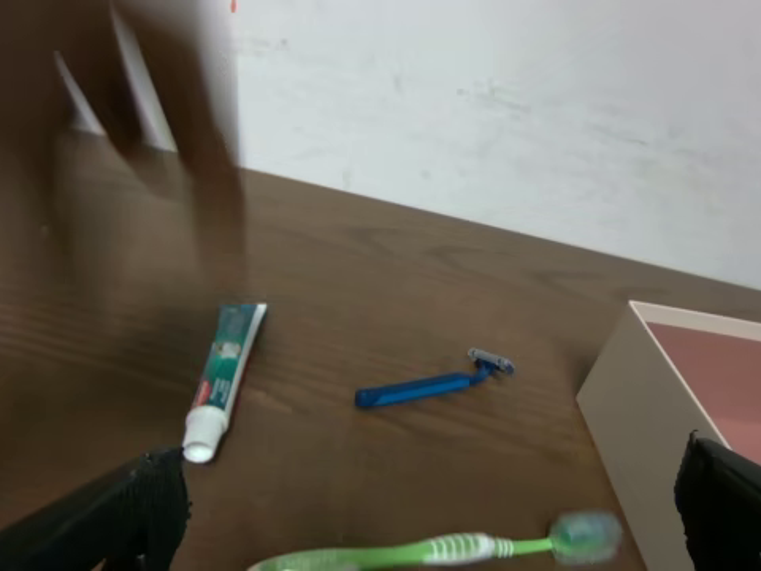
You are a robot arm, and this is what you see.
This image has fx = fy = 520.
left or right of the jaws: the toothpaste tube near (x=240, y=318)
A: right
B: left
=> B
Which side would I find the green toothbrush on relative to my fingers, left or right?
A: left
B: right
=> B
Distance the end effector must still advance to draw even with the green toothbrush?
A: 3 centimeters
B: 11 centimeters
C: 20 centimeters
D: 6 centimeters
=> B
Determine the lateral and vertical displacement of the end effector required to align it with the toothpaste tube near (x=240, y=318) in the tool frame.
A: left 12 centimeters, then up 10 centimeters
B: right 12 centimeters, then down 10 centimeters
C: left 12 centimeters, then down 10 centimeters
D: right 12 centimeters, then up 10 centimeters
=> C
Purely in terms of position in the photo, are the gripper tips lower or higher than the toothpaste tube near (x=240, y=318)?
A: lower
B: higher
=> A
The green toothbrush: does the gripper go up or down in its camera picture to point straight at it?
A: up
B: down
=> B
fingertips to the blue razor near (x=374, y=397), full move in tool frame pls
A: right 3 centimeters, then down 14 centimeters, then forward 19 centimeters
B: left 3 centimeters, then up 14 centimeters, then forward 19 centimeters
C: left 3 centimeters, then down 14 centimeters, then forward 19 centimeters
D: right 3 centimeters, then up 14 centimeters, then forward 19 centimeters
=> C
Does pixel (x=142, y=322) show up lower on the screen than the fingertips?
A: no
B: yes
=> A
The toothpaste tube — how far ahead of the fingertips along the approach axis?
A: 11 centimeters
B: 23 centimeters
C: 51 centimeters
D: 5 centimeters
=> B
